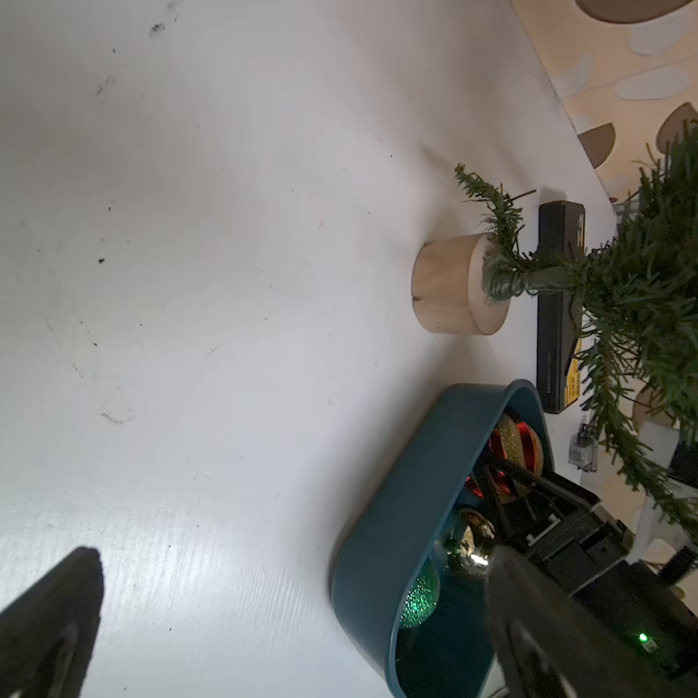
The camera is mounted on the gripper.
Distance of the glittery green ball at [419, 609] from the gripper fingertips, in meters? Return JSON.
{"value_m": 0.225}
